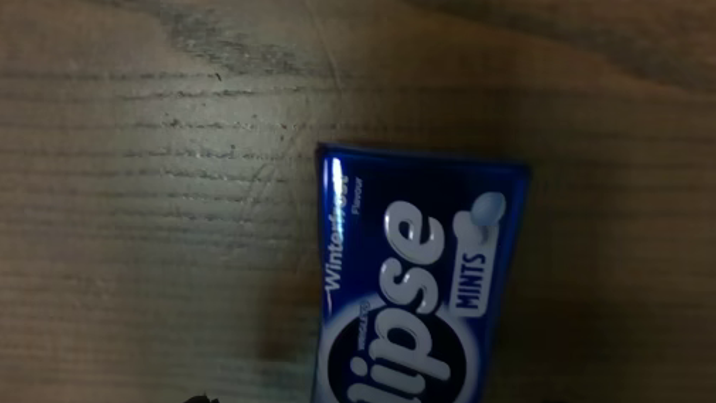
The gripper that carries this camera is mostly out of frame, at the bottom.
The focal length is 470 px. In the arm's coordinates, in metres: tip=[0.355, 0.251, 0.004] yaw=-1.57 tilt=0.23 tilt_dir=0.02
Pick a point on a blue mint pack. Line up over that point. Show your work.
Blue mint pack: at (416, 346)
Going straight down, the gripper lands at: (385, 401)
Error right in the image ~ 0.006 m
Error up in the image ~ 0.018 m
Image right, in the arm's axes = (cos(yaw), sin(yaw)) = (cos(-1.57), sin(-1.57)) = (0.001, -1.000)
Image up, in the arm's axes = (-sin(yaw), cos(yaw)) = (1.000, 0.001)
Move = error right * image right + error up * image up = 0.006 * (0.001, -1.000) + 0.018 * (1.000, 0.001) = (0.018, -0.006) m
Target = tip + move = (0.355, 0.251) + (0.018, -0.006) = (0.373, 0.245) m
Length of the move = sqrt(0.018**2 + (-0.006)**2) = 0.019 m
Lined up before moving (within 0.02 m)? 0.019 < 0.02, so yes
